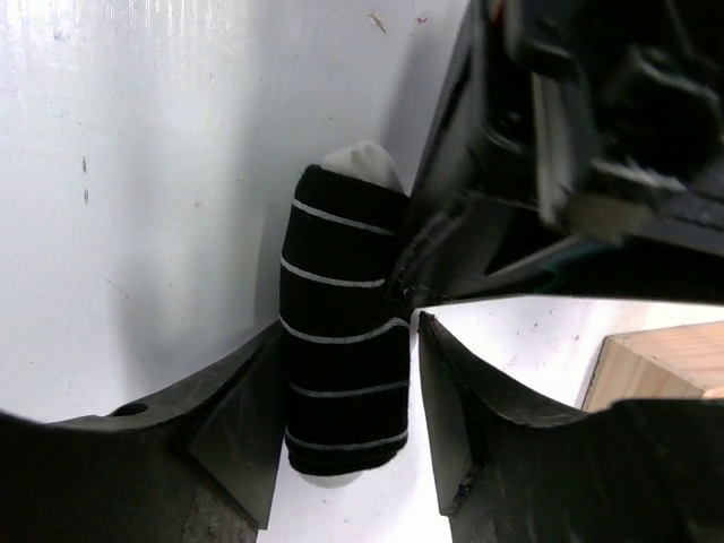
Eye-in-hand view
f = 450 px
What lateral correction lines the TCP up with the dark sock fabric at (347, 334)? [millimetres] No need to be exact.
1 mm left.
